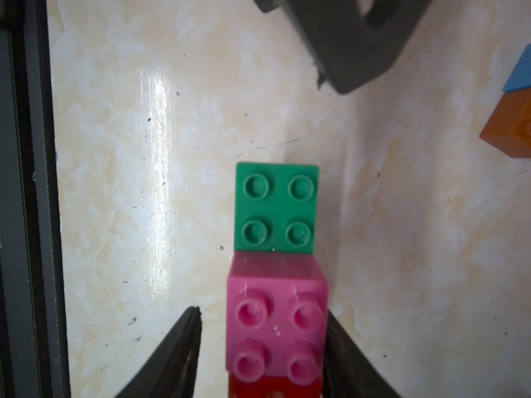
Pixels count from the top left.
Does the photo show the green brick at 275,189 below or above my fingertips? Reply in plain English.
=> In the photo, the green brick at 275,189 is above the fingertips.
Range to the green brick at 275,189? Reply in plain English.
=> The green brick at 275,189 sits about 8.2 cm away.
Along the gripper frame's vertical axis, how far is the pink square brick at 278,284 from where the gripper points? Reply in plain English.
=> Shift 3.3 cm up to line up.
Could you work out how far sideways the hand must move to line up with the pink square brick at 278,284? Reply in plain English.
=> My estimate is 0.6 cm right.
